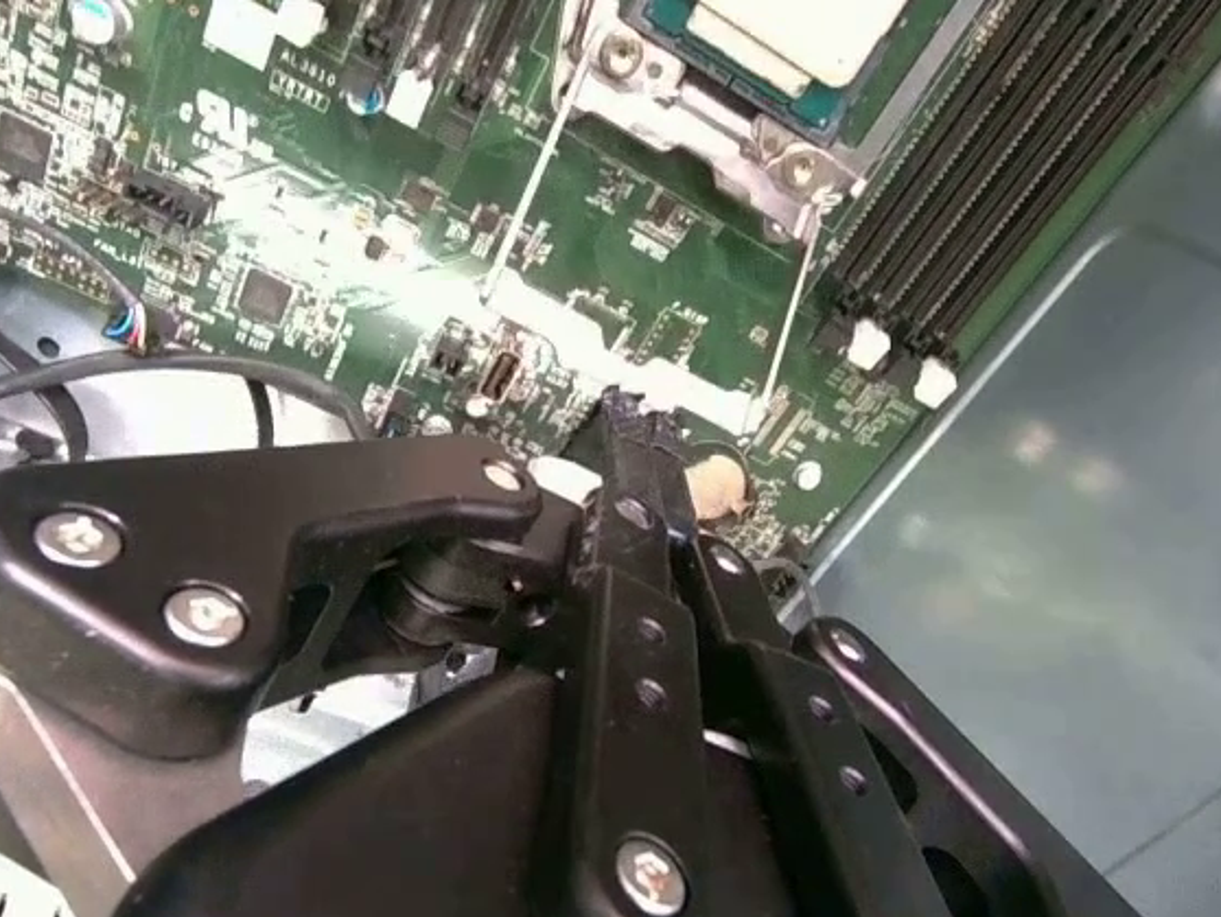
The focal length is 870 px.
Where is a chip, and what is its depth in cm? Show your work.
Location: (22, 147)
Edges: (12, 176), (30, 122)
Size in pixels = √((30 − 12)² + (176 − 122)²) = 57 px
True size ≈ 1.3 cm
Depth = focal length × true size ÷ size in pixels = 870 × 1.3 ÷ 57 = 19.8 cm
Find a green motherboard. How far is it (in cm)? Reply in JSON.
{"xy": [316, 230], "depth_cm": 20.1}
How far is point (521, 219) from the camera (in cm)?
20.0
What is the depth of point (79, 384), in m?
0.23
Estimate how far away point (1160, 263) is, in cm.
17.9
